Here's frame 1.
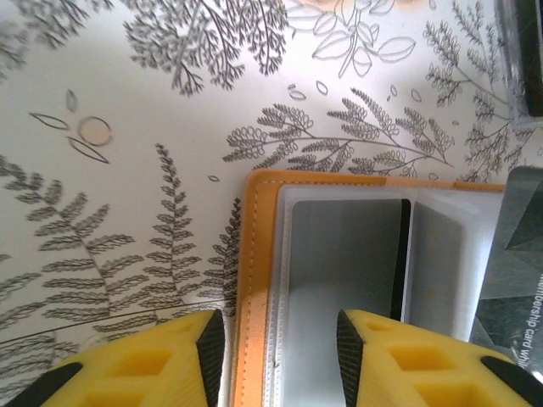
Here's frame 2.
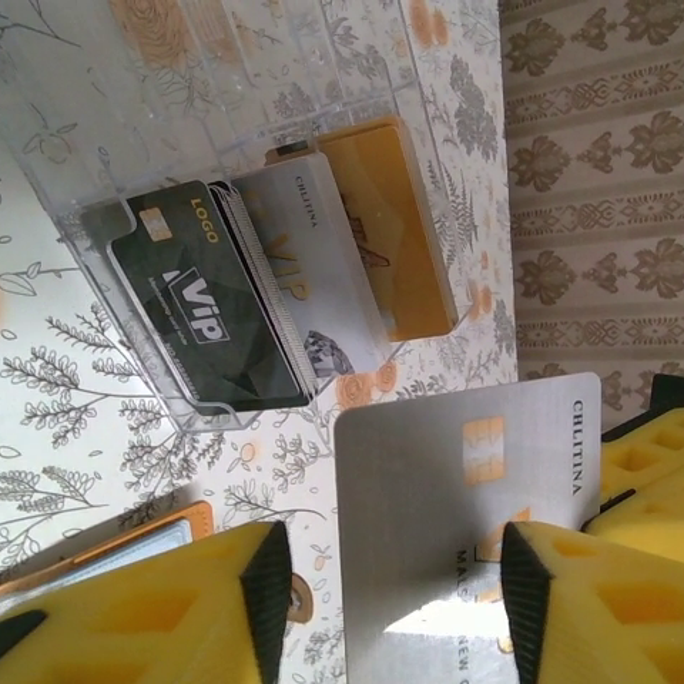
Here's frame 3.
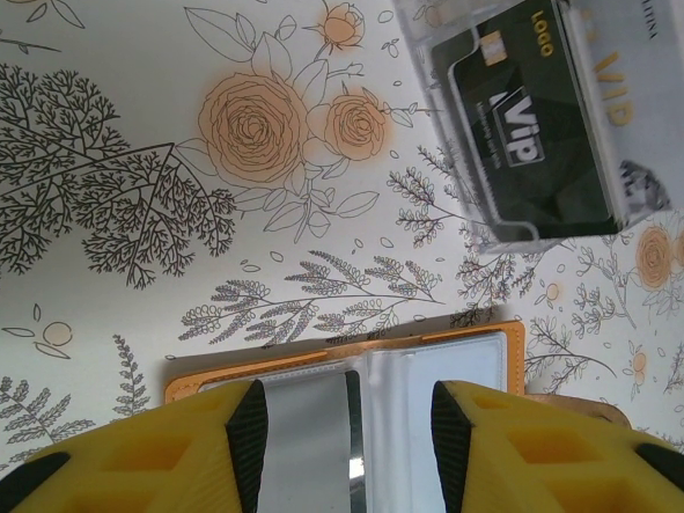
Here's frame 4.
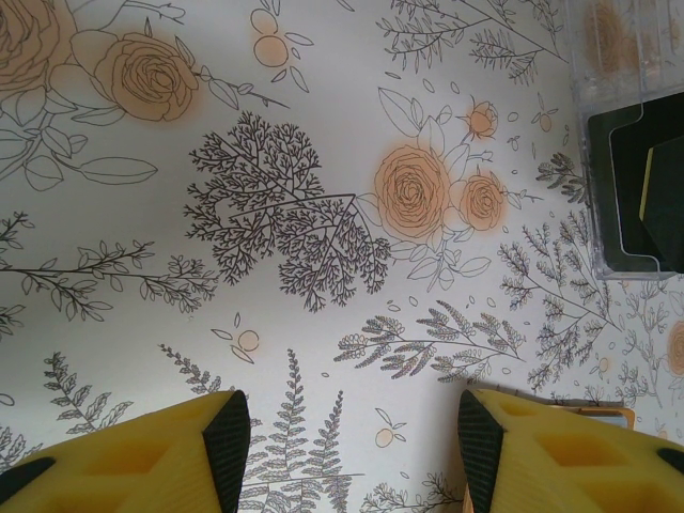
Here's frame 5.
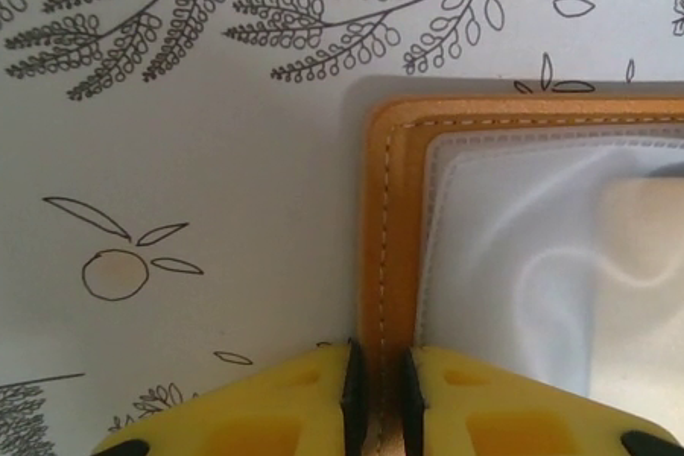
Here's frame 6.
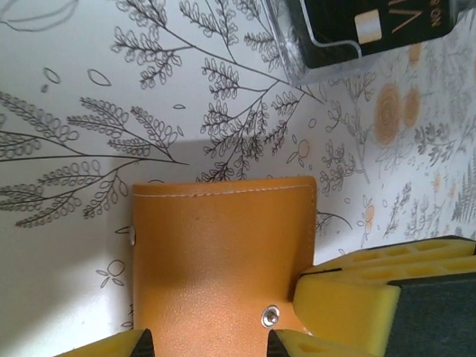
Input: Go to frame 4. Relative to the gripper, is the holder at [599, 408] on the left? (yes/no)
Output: No.
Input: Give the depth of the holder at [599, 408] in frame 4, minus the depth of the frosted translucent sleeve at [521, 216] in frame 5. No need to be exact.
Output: 152 mm.
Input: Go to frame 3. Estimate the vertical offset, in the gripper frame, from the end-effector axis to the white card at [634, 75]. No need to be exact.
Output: 53 mm up.
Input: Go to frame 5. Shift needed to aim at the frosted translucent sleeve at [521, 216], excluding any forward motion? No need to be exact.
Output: 21 mm right, 24 mm up.
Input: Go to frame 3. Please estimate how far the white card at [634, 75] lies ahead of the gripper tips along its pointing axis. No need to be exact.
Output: Approximately 105 mm.
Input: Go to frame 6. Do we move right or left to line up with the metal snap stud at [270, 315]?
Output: Right.
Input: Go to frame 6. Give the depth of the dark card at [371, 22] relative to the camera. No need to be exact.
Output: Approximately 132 mm.
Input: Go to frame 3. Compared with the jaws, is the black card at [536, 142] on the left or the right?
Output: Right.
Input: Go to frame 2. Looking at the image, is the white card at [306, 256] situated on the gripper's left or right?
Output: Left.
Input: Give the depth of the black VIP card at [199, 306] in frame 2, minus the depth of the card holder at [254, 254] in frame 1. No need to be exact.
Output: 102 mm.
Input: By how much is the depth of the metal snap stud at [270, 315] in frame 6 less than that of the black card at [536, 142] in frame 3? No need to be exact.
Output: 46 mm.
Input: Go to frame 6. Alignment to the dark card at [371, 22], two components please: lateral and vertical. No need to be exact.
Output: 62 mm right, 81 mm up.
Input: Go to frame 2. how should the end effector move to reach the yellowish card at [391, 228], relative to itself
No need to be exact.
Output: 1 mm left, 18 mm up, 140 mm forward.
